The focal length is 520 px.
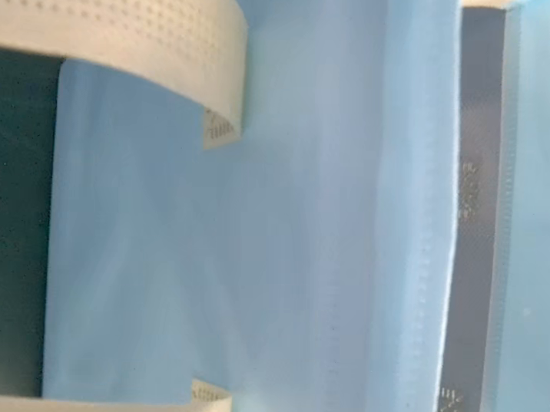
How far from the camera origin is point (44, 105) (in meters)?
0.33

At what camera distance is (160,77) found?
11.0cm

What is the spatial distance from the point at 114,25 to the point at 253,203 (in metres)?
0.04

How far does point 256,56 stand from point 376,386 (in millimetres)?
73

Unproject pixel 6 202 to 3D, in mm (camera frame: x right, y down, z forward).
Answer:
(-141, 3, 322)

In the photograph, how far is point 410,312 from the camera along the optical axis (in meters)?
0.08

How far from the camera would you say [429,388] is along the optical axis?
81 mm

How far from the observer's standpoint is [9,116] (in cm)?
32.5

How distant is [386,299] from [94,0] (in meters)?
0.07

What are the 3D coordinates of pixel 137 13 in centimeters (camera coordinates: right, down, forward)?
(-2.3, -3.1, 10.8)

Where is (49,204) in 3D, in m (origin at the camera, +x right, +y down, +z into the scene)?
(-0.125, 0.004, 0.335)

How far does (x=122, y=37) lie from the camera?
0.352 feet

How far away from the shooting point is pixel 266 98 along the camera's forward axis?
0.388 feet

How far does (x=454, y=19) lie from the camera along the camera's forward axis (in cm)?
8.3

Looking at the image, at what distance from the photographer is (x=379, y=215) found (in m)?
0.09
